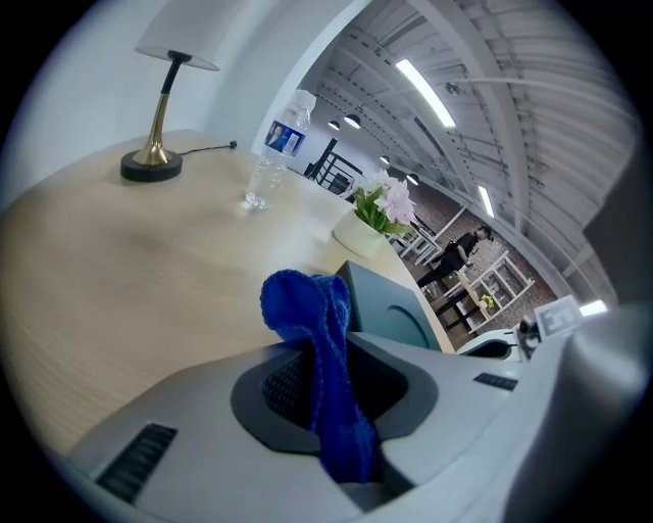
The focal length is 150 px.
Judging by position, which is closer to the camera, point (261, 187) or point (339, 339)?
point (339, 339)

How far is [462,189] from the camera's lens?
141.00 inches

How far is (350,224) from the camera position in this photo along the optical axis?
359 millimetres

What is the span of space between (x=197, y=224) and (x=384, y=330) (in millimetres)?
273

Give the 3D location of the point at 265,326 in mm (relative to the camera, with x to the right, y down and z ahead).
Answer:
(-65, 72, 148)

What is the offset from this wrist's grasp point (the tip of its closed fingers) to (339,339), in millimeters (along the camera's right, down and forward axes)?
(-1, -4, -23)

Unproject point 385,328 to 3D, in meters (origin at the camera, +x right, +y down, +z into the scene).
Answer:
(0.058, 0.071, 0.142)

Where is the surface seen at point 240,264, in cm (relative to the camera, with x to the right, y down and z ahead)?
(-11.2, 0.7, 18.3)

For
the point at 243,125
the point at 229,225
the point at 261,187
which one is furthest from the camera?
the point at 243,125

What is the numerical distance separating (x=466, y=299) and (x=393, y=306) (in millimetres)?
4430

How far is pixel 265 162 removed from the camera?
0.780 feet

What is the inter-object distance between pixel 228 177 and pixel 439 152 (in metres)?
4.885

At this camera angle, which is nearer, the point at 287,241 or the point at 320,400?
the point at 320,400

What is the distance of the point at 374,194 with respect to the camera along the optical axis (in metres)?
0.310

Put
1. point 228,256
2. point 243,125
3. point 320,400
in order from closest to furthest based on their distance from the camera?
point 320,400, point 228,256, point 243,125

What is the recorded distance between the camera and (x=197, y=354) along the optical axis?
93 mm

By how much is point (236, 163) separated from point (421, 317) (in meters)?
0.585

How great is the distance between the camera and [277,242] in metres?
0.252

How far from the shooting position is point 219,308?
132 mm

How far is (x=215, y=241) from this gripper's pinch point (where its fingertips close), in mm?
190

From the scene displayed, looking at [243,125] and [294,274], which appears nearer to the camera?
[294,274]

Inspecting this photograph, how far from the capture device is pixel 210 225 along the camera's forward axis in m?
0.193

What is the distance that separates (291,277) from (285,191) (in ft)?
1.330

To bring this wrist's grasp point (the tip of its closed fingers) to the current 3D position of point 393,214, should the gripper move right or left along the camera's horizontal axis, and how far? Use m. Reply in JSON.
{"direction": "right", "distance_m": 0.121}

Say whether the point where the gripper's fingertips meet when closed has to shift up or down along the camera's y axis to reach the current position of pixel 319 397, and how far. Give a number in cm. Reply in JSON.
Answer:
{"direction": "down", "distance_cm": 3.5}

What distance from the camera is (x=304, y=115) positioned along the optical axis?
0.675 feet

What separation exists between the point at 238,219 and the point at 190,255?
111mm
